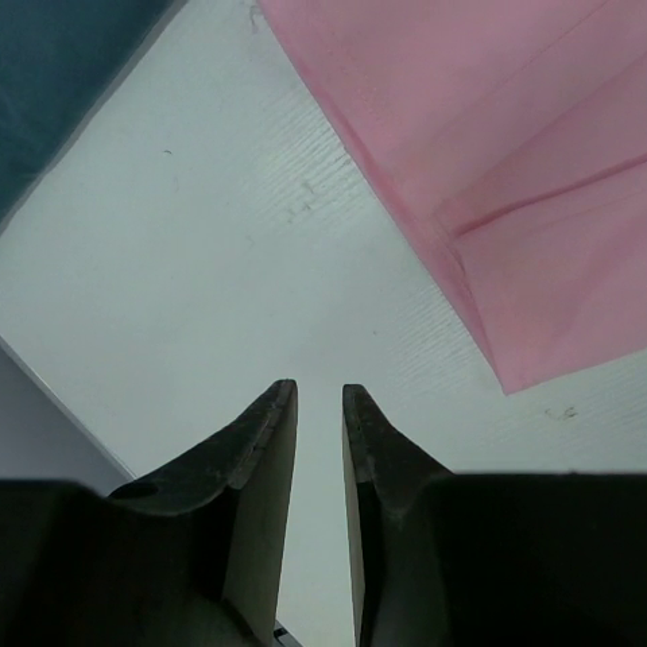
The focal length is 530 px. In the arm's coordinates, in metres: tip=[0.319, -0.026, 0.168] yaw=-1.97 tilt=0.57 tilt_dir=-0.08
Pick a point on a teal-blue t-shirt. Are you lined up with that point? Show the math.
Teal-blue t-shirt: at (7, 95)
Spot straight below the gripper: (385, 269)
Offset right in the picture ≈ -0.194 m
Offset up in the picture ≈ 0.091 m
Picture right, in the arm's axes = (cos(yaw), sin(yaw)) = (cos(-1.97), sin(-1.97)) = (-0.389, -0.921)
Picture up, in the arm's axes = (-sin(yaw), cos(yaw)) = (0.921, -0.389)
Move = offset right × picture right + offset up × picture up = -0.194 × (-0.389, -0.921) + 0.091 × (0.921, -0.389) = (0.159, 0.143) m
Goal = tip + move = (0.319, -0.026) + (0.159, 0.143) = (0.478, 0.117) m
Distance to move = √(0.159² + 0.143²) = 0.214 m
Lined up (within 0.02 m)? 0.214 ≥ 0.02, so no
